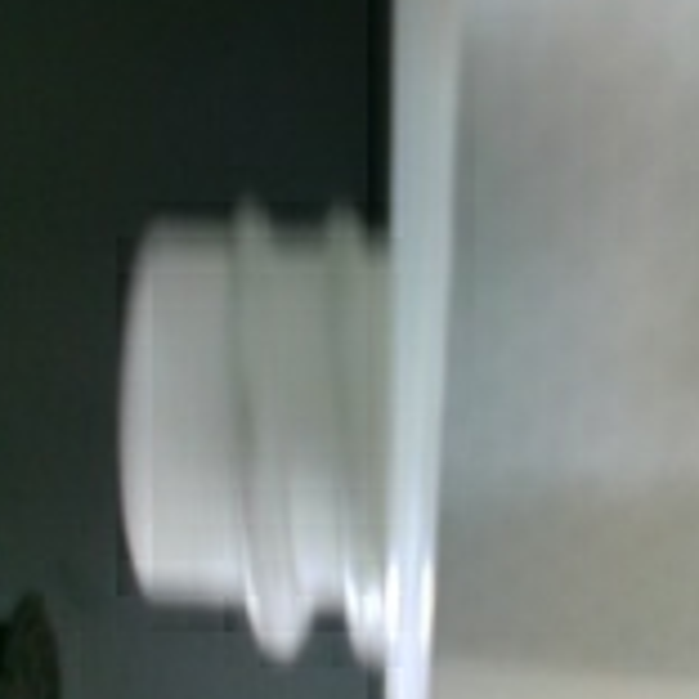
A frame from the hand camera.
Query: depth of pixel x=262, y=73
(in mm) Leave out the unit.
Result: 96
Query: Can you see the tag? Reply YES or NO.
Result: NO
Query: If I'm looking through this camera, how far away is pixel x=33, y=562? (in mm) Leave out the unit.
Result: 137
